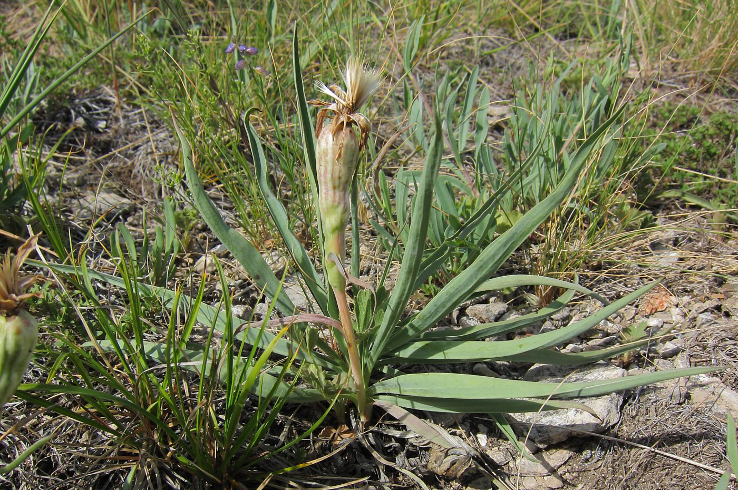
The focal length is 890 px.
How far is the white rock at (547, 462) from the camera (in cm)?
42.0
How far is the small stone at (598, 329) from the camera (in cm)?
48.4
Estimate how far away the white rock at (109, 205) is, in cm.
58.4
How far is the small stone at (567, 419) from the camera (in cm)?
42.6
